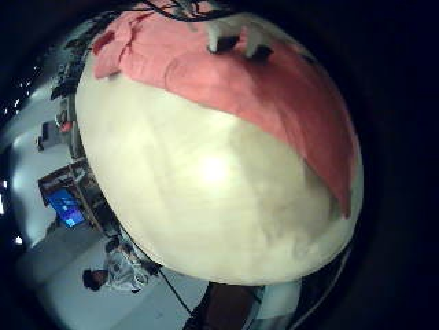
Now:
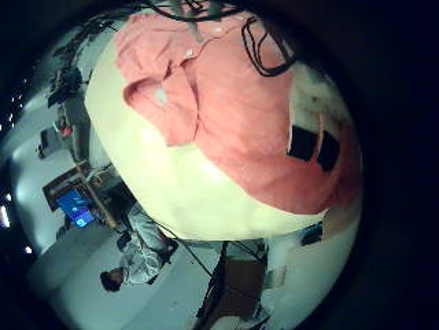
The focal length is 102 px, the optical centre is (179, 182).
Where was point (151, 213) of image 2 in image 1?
[130, 232]
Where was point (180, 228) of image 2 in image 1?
[160, 256]
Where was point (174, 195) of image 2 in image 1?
[150, 223]
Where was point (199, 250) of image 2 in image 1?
hidden
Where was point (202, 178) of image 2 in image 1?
[184, 211]
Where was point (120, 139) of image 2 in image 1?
[94, 142]
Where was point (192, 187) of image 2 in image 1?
[170, 220]
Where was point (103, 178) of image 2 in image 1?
hidden
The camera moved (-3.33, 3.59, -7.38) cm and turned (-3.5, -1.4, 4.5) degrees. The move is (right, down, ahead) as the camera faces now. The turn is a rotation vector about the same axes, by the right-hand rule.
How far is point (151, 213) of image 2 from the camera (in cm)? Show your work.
Same point in image 1: (130, 232)
Lens distortion: too large to triangulate
Depth by eye ~ 39.0 cm
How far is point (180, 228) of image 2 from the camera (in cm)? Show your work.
Same point in image 1: (160, 256)
Lens distortion: too large to triangulate
Depth by eye ~ 33.7 cm
